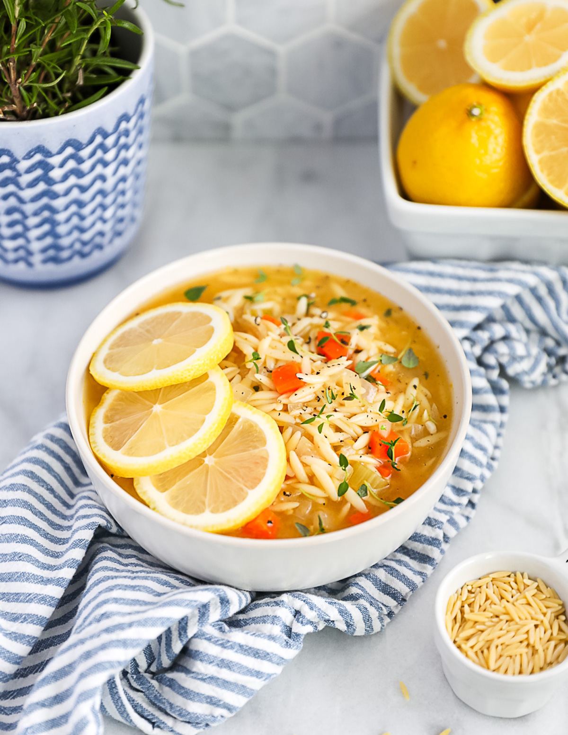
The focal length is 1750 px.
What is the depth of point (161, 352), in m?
0.729
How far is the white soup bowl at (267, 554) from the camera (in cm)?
69.1
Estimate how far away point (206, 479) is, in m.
0.693
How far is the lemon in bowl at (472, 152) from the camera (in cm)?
78.6
